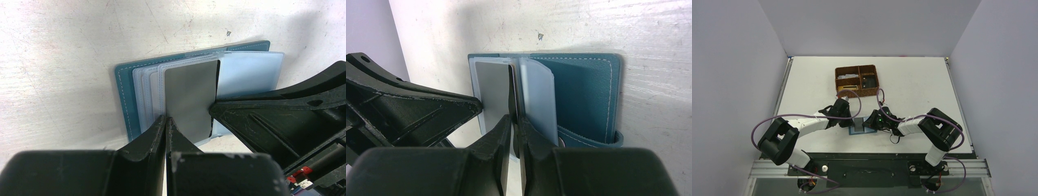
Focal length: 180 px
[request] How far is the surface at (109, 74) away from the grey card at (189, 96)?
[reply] 3 inches
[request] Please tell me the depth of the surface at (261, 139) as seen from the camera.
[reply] 6 inches
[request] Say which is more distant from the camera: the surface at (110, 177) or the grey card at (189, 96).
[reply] The grey card at (189, 96)
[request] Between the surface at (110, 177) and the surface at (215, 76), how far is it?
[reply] 6 inches
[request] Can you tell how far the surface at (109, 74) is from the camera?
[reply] 5 inches
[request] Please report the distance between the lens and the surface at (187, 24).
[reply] 5 inches
